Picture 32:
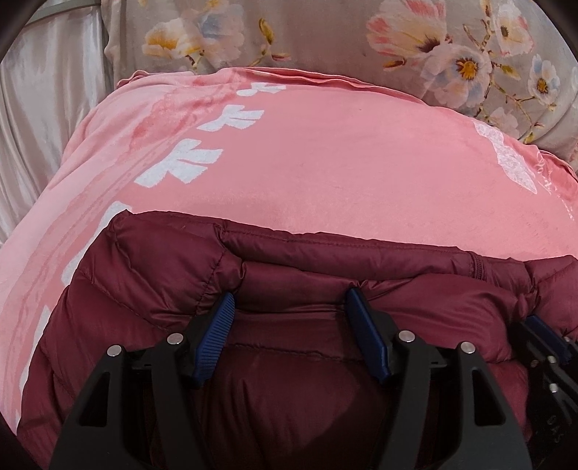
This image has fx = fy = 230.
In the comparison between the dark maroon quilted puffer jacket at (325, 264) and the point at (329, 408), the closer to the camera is the point at (329, 408).
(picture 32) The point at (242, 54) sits 0.420m from the camera.
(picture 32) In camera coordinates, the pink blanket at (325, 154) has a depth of 0.271m.
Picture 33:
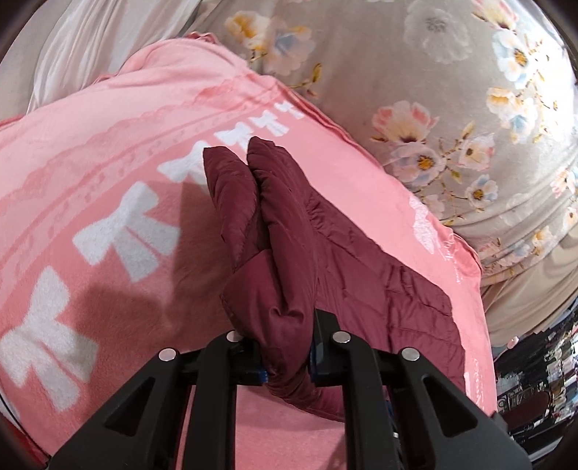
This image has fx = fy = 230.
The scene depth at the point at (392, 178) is 0.773m.
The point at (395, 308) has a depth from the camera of 0.291m.
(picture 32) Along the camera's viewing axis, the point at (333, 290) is 0.118m out.
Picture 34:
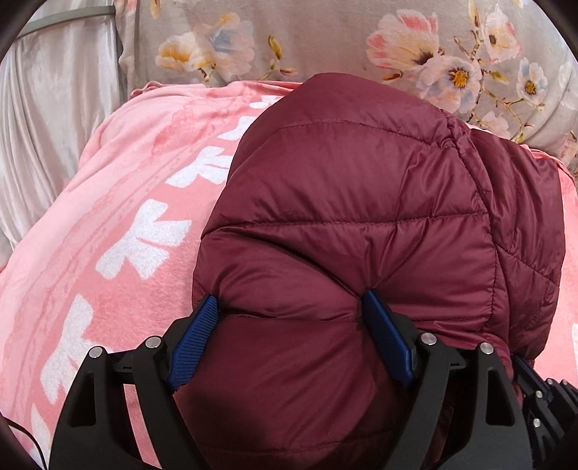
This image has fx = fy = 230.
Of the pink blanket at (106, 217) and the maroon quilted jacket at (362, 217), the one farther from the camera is the pink blanket.
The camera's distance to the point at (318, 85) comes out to 0.137m.
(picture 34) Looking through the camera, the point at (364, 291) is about 0.110m away.
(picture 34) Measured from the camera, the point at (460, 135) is 0.113m away.
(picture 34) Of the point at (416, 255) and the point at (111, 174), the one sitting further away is the point at (111, 174).
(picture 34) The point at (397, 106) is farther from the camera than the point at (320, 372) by 0.034m.
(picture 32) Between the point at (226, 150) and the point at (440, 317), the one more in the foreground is the point at (440, 317).
